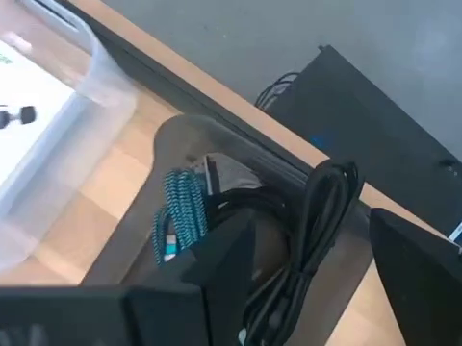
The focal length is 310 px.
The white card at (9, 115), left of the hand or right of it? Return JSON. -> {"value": "left"}
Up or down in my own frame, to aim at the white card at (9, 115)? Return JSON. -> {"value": "up"}
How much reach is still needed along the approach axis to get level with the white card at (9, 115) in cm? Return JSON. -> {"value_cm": 12.9}
